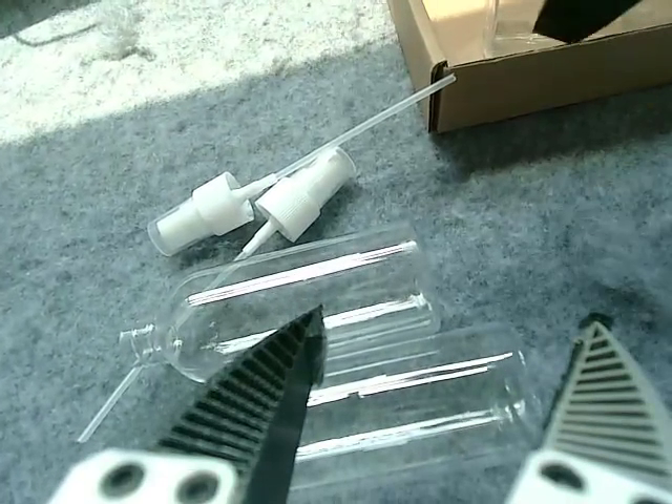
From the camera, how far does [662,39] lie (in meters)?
0.174

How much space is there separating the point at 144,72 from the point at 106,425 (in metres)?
0.177

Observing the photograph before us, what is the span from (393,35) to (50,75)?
7.45 inches

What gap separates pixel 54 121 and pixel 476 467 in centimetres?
25.8

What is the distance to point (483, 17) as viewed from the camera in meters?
0.232

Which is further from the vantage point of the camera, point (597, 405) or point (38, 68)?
point (38, 68)

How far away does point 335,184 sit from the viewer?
196 millimetres

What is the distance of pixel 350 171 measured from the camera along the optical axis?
0.198 metres

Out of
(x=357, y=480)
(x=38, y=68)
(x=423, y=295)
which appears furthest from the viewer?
(x=38, y=68)

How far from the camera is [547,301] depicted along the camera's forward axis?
0.178 m

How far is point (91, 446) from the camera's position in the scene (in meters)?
0.183

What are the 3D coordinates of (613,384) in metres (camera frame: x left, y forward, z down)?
(-0.054, 0.093, 0.026)

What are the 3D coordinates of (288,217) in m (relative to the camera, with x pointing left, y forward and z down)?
(0.019, 0.187, -0.013)

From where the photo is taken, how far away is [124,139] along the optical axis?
0.238m

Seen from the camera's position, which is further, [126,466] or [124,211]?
[124,211]

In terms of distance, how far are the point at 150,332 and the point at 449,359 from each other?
4.75 inches

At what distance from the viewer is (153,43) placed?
0.858 feet

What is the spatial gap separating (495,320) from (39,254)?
7.97 inches

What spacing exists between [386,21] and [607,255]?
0.506ft

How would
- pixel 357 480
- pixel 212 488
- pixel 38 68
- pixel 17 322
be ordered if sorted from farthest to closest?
pixel 38 68, pixel 17 322, pixel 357 480, pixel 212 488

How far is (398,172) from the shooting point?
0.208 m

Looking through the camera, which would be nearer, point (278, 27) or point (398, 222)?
point (398, 222)

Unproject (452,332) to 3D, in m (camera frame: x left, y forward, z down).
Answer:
(-0.044, 0.179, 0.031)
